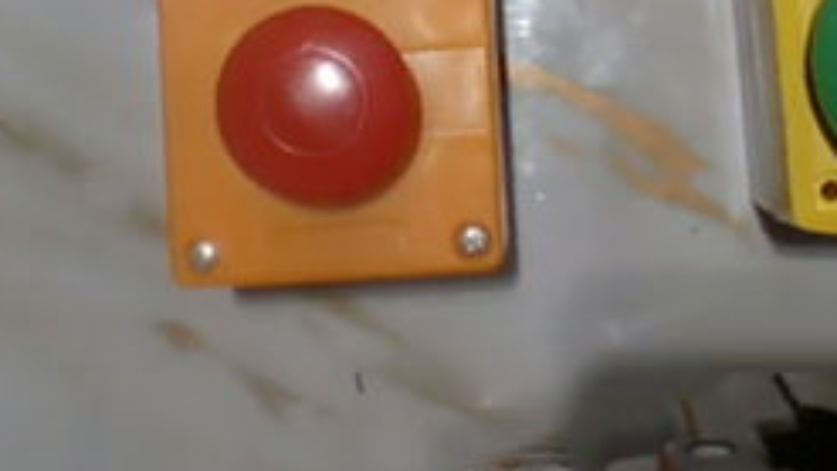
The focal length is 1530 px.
**Confirm or deny: the red cap at <323, 106> is wider than 3 inches. True or false?**
False.

**The yellow box at <818, 194> to the red cap at <323, 106>, how far (inches)? Digits only.**
4.2

